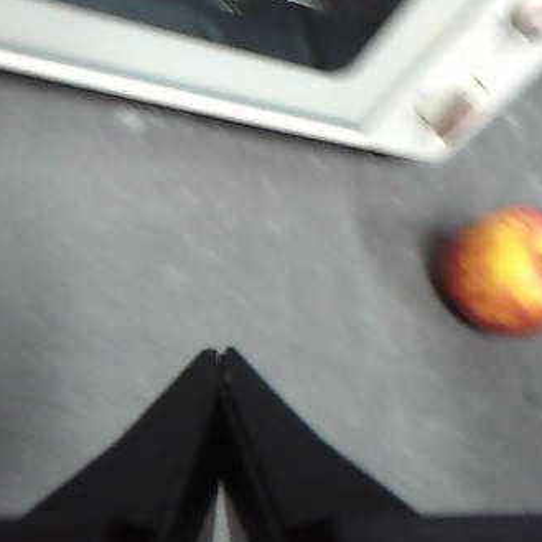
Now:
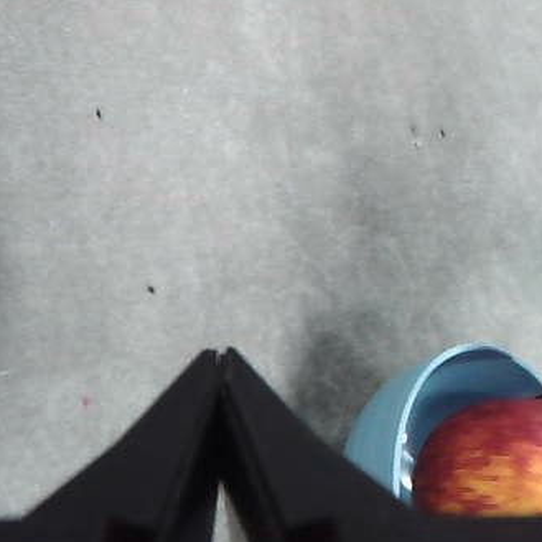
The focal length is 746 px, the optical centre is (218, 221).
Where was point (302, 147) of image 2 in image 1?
[425, 422]
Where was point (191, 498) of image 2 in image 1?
on the gripper
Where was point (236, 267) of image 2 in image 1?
hidden
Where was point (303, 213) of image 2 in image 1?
[431, 485]
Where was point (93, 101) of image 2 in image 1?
hidden
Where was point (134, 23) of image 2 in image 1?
[273, 316]
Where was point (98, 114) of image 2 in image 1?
hidden
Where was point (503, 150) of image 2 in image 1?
out of view
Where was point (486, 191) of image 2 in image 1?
out of view
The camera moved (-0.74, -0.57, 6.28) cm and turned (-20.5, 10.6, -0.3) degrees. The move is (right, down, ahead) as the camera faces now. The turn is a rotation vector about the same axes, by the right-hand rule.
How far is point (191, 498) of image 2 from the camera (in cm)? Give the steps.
Same point in image 1: it moves with the camera, so can't triangulate
Depth: about 9.4 cm
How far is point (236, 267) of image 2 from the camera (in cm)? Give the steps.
Same point in image 1: hidden, so can't triangulate
Depth: about 31.4 cm
